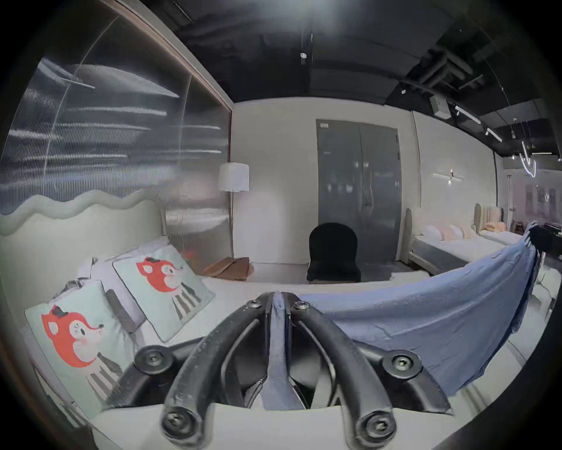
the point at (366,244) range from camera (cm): 245
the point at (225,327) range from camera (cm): 7
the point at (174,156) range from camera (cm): 123
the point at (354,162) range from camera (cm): 227
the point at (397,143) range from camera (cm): 213
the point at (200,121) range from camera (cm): 155
